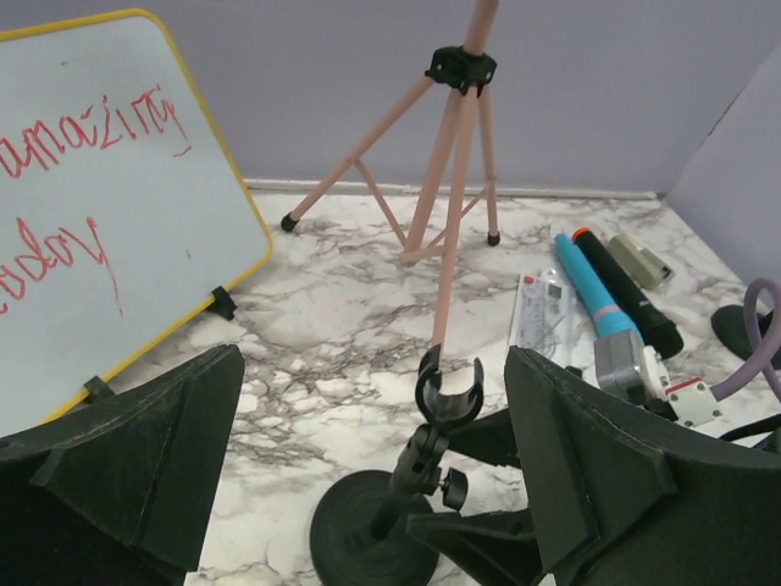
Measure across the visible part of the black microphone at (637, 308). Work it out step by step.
True size ≈ 23.0 cm
Opposite edges: (573, 237), (677, 352)
Size in pixels = √((677 - 573)² + (352 - 237)²) = 155 px
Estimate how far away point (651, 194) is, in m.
0.953
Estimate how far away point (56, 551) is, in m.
0.068
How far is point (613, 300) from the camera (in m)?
0.645
